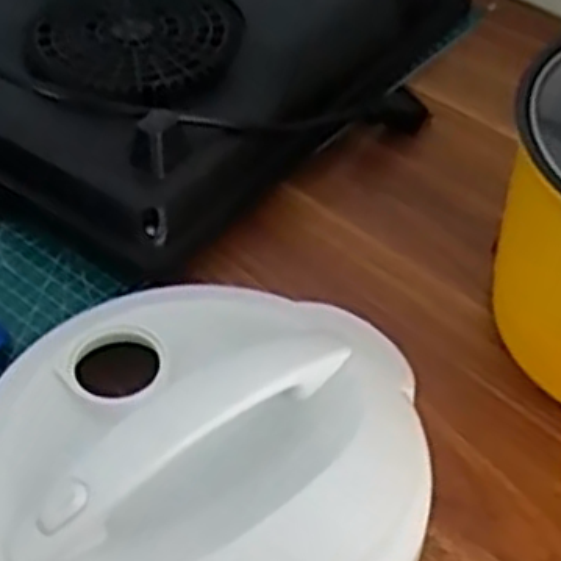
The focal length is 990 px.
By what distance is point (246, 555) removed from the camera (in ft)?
1.24

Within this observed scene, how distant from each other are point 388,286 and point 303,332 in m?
0.10

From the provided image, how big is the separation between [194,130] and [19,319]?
137 millimetres

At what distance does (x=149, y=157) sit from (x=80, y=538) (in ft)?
0.68

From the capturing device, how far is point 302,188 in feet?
1.89

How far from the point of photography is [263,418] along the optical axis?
1.410 feet

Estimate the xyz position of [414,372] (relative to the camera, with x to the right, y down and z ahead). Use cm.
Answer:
(6.5, 4.5, 48.3)

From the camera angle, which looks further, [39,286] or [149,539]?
[39,286]

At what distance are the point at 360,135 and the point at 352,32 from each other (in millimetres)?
62

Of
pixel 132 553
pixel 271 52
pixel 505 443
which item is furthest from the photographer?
pixel 271 52

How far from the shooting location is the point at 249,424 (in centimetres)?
42.5

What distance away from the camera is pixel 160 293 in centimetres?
48.5

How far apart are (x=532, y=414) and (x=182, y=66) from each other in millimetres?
270

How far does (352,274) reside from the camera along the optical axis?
53.8 cm

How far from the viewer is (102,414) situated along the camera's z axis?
0.43 metres

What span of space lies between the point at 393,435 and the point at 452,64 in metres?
0.34

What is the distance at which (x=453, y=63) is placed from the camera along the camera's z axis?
2.229 feet

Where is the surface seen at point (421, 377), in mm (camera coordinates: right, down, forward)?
(68, 47, 482)

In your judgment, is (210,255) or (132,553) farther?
(210,255)

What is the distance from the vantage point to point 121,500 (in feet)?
1.26

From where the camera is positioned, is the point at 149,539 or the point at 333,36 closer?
the point at 149,539

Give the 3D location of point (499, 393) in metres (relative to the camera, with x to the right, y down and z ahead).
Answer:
(0.105, 0.054, 0.481)

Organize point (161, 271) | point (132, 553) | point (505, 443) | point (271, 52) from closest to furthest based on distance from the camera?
point (132, 553) < point (505, 443) < point (161, 271) < point (271, 52)
